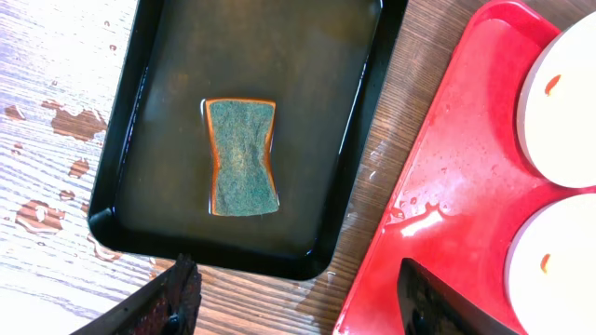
Question: How far is the red tray near column 470, row 190 in front of your fingers, counting only the gripper's forward direction? Reply in plain English.
Answer: Around 21.2 cm forward.

Question: How big is the sideways gap from the hand to the red tray near column 470, row 190, and which way? Reply in plain English.
Answer: Should be 18.6 cm right.

Question: Checking: how far is the sponge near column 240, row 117 from my camera right now? Reply in plain English.
Answer: Close to 22.9 cm.

Question: If the jaws kept going straight ahead, would they pass within 3 cm of the sponge?
Answer: no

Question: What side-to-side motion aligns the claw with the black tray near column 294, row 52? Reply in plain English.
Answer: Maybe 0.4 cm left.

Question: What's the camera depth reading for the black tray near column 294, row 52? Reply in plain English.
Answer: The black tray near column 294, row 52 sits about 26.0 cm away.

